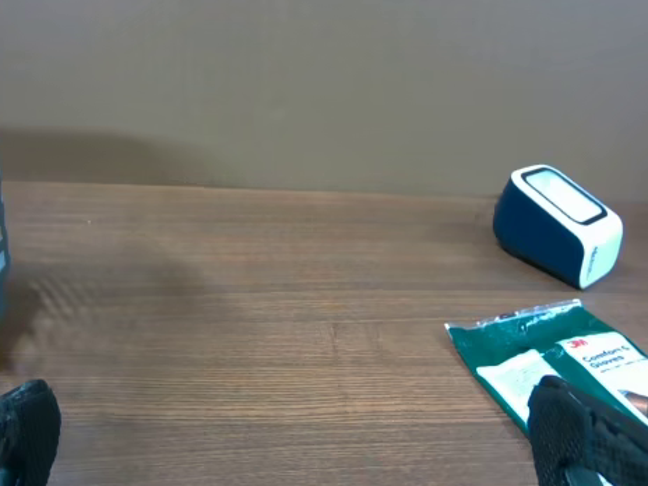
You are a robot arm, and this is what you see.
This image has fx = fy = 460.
Which one is farther, camera-wise: the packet at <585, 369> or the surface at <404, 239>? Answer in JSON.
Answer: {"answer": "surface at <404, 239>"}
Which one is farther, camera-wise: the scanner at <556, 225> or the surface at <414, 229>? Answer in JSON.
Answer: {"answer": "surface at <414, 229>"}
Which one is farther, camera-wise: the surface at <324, 366> or the surface at <365, 464>? Answer in JSON.
Answer: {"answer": "surface at <324, 366>"}
